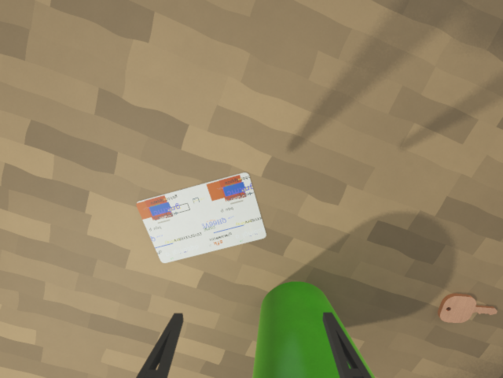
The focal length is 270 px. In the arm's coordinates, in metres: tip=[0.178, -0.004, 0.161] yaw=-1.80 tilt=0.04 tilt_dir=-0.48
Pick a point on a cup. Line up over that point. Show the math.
Cup: at (295, 335)
Going straight down, the gripper lands at: (251, 222)
Error right in the picture ≈ 0.026 m
Error up in the picture ≈ -0.047 m
Picture right, in the arm's axes = (cos(yaw), sin(yaw)) = (cos(-1.80), sin(-1.80)) = (-0.227, -0.974)
Picture up, in the arm's axes = (-sin(yaw), cos(yaw)) = (0.974, -0.227)
Move = error right × picture right + error up × picture up = 0.026 × (-0.227, -0.974) + (-0.047) × (0.974, -0.227) = (-0.052, -0.015) m
New position = tip + move = (0.178, -0.004) + (-0.052, -0.015) = (0.126, -0.019) m
Distance to move = √((-0.052)² + (-0.015)²) = 0.054 m
Lined up before the move (within 0.02 m)? 0.054 ≥ 0.02, so no
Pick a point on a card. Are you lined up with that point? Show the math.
Card: at (203, 218)
Going straight down, the gripper lands at: (251, 222)
Error right in the picture ≈ -0.036 m
Error up in the picture ≈ 0.004 m
Picture right, in the arm's axes = (cos(yaw), sin(yaw)) = (cos(-1.80), sin(-1.80)) = (-0.227, -0.974)
Picture up, in the arm's axes = (-sin(yaw), cos(yaw)) = (0.974, -0.227)
Move = error right × picture right + error up × picture up = -0.036 × (-0.227, -0.974) + 0.004 × (0.974, -0.227) = (0.012, 0.034) m
New position = tip + move = (0.178, -0.004) + (0.012, 0.034) = (0.190, 0.030) m
Distance to move = √(0.012² + 0.034²) = 0.036 m
Lined up (within 0.02 m)? 0.036 ≥ 0.02, so no
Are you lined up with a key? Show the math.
Key: at (460, 308)
Going straight down, the gripper lands at: (251, 222)
Error right in the picture ≈ 0.177 m
Error up in the picture ≈ -0.080 m
Picture right, in the arm's axes = (cos(yaw), sin(yaw)) = (cos(-1.80), sin(-1.80)) = (-0.227, -0.974)
Picture up, in the arm's axes = (-sin(yaw), cos(yaw)) = (0.974, -0.227)
Move = error right × picture right + error up × picture up = 0.177 × (-0.227, -0.974) + (-0.080) × (0.974, -0.227) = (-0.118, -0.154) m
New position = tip + move = (0.178, -0.004) + (-0.118, -0.154) = (0.060, -0.158) m
Distance to move = √((-0.118)² + (-0.154)²) = 0.194 m
Lined up (within 0.02 m)? 0.194 ≥ 0.02, so no
